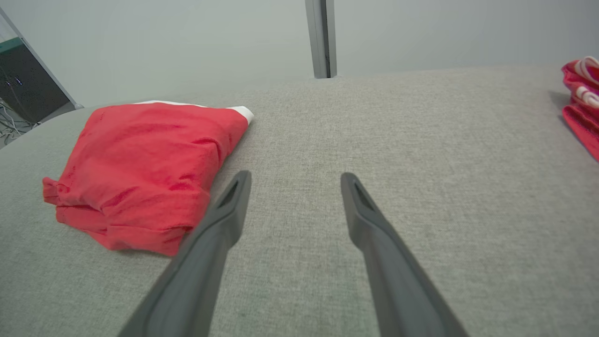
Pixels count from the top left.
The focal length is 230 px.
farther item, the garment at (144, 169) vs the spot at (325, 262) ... The garment at (144, 169)
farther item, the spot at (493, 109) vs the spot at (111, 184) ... The spot at (493, 109)
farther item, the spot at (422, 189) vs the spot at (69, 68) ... The spot at (69, 68)
